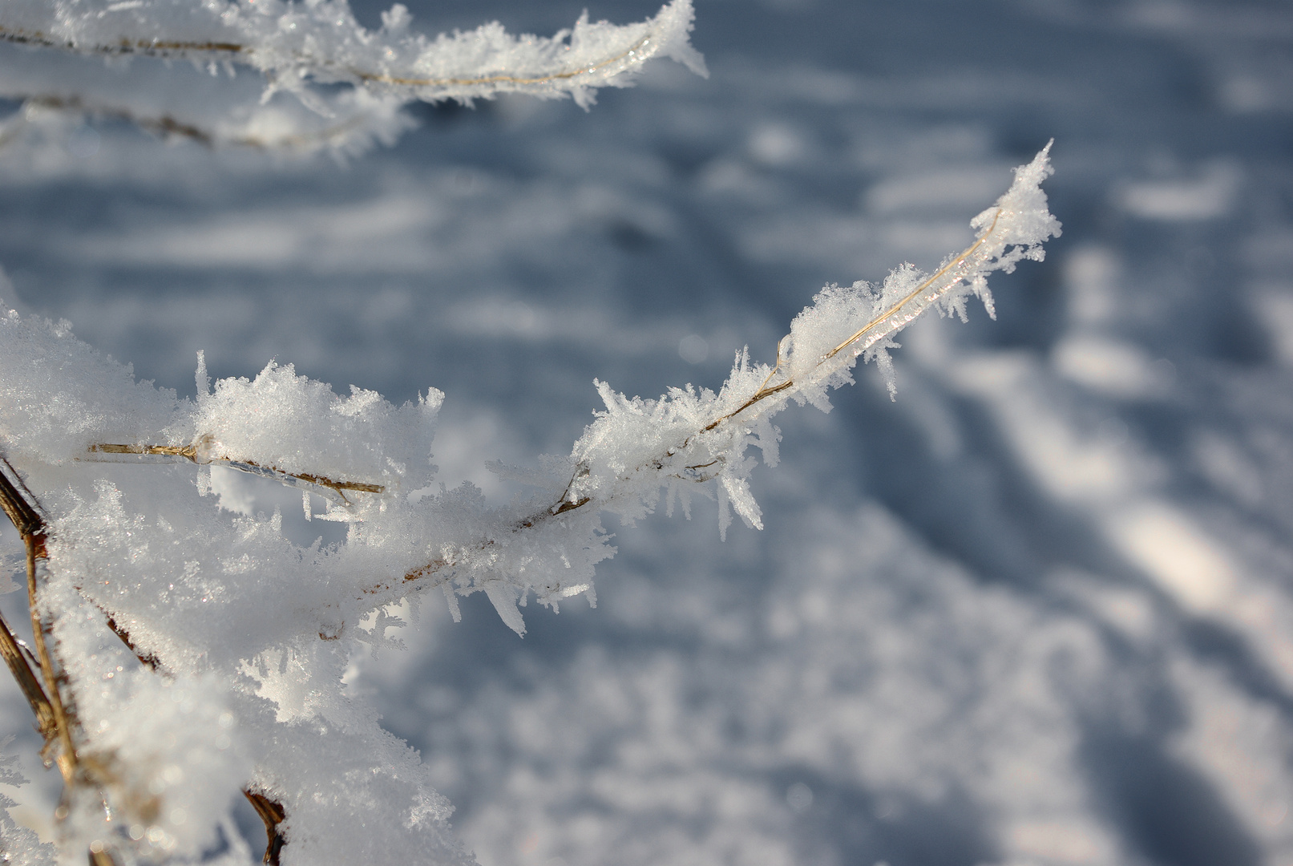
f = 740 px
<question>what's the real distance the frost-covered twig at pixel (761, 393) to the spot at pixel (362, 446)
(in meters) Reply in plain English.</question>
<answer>Somewhere around 0.046 m.</answer>
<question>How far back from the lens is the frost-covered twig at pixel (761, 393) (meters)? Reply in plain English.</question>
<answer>I'd say 0.078 m.</answer>
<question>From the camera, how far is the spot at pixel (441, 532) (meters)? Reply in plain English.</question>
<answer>It's 0.085 m away.</answer>
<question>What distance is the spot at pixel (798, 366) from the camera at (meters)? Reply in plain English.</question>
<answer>Maybe 0.076 m.</answer>
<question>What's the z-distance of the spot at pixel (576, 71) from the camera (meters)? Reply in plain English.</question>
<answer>0.107 m.</answer>
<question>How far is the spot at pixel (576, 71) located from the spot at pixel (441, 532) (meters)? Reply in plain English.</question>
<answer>0.069 m or so.</answer>
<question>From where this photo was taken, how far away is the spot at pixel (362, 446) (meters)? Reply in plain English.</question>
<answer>The camera is 0.085 m from the spot at pixel (362, 446).</answer>
